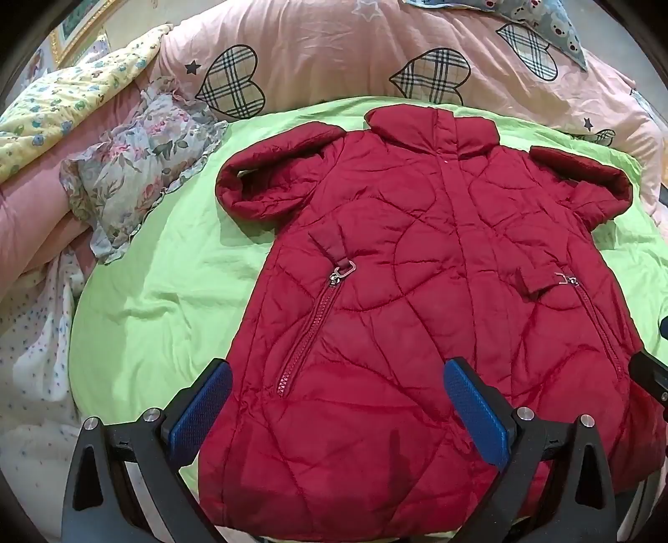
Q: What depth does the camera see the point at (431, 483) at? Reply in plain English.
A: The point at (431, 483) sits about 18.6 centimeters away.
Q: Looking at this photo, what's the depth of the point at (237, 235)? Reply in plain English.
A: Somewhere near 45.1 centimeters.
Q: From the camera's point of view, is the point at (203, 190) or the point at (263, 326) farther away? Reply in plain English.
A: The point at (203, 190) is further away.
